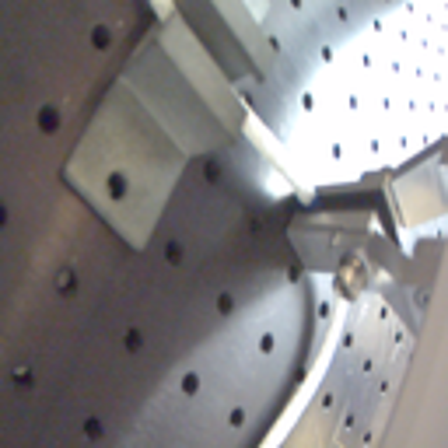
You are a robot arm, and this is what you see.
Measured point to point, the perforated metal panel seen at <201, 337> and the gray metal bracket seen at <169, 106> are 5.9 centimeters apart.
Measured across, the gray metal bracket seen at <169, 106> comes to 2.9 centimeters.
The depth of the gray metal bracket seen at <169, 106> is 9.8 centimeters.
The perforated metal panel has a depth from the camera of 12.2 centimeters.
